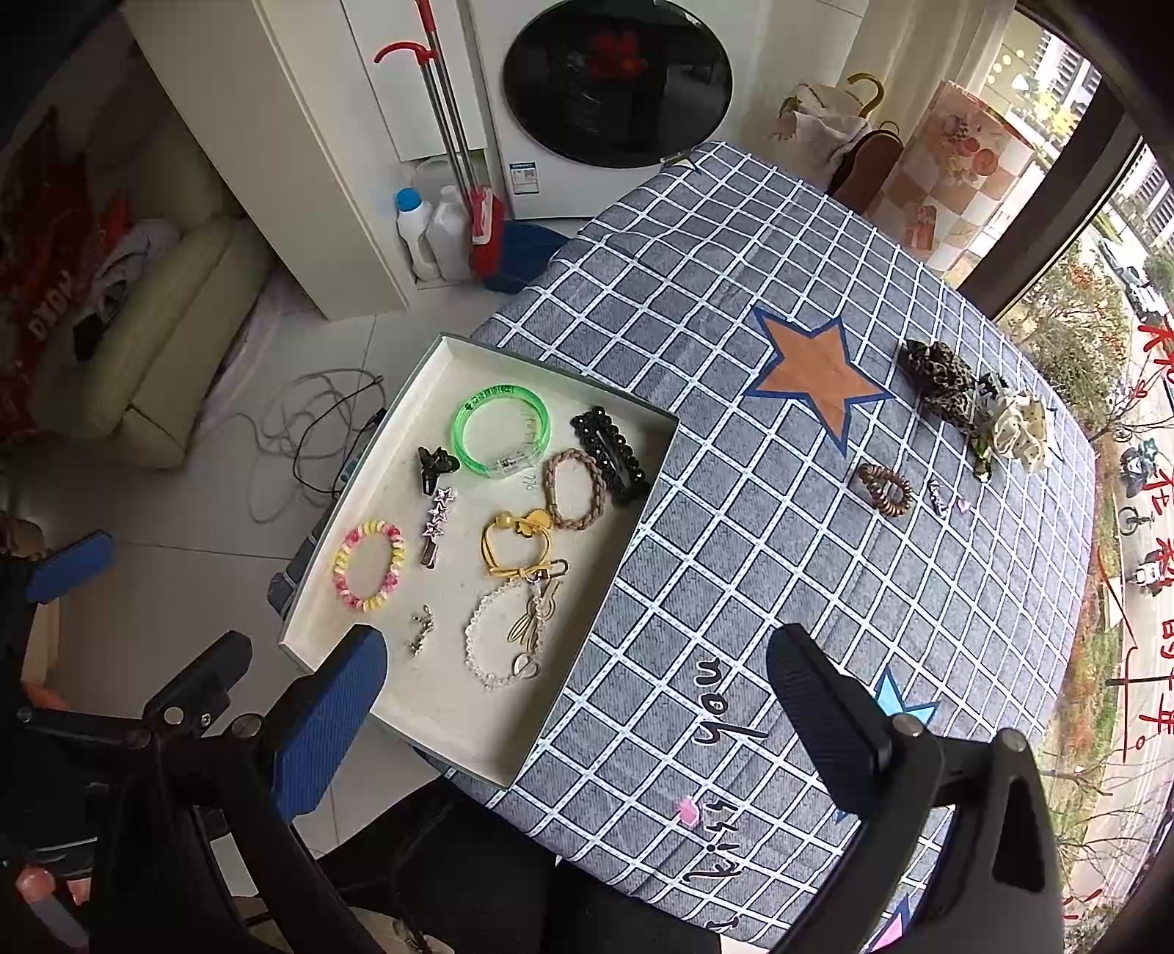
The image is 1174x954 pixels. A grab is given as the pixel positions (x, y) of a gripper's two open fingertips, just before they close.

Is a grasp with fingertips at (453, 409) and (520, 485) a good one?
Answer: Yes

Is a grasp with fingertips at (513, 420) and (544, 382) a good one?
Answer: No

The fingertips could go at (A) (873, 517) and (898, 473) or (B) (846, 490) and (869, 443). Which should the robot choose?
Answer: A

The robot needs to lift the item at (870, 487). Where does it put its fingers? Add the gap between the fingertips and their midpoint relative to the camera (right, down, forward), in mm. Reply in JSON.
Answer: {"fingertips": [[869, 516], [891, 465]], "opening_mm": 59, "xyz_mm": [268, -9, 330]}

